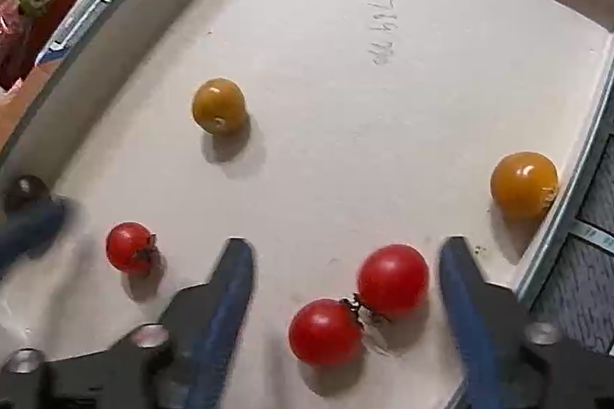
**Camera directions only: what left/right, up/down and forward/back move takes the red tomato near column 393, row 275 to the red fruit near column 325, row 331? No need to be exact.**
Left 0.02 m, down 0.02 m and back 0.00 m

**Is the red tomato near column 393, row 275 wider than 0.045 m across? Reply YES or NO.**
NO

